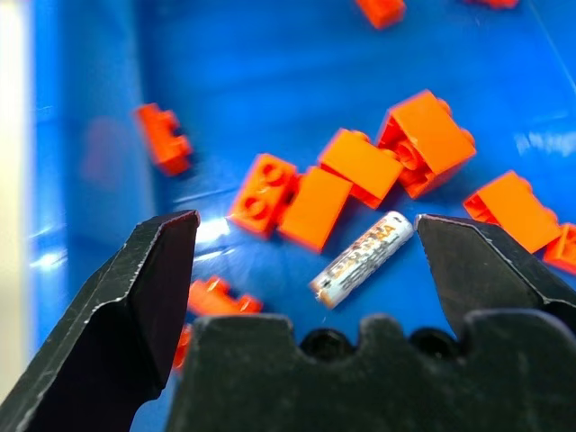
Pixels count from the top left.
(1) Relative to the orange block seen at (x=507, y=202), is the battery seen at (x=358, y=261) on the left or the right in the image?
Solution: Left
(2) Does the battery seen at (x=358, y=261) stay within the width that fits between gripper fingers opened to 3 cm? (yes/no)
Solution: Yes
